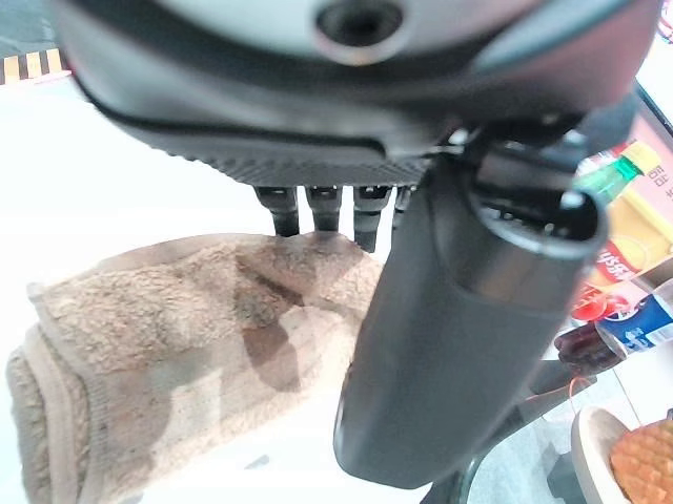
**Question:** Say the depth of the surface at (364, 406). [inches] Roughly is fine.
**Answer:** 4 in.

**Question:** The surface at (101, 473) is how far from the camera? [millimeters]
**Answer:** 89 mm.

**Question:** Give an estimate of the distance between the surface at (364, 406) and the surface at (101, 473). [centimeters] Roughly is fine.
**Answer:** 8 cm.

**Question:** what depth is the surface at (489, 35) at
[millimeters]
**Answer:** 43 mm.

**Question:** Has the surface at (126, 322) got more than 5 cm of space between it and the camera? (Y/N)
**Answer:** Y.

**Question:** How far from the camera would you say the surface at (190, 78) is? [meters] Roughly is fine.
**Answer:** 0.05 m.

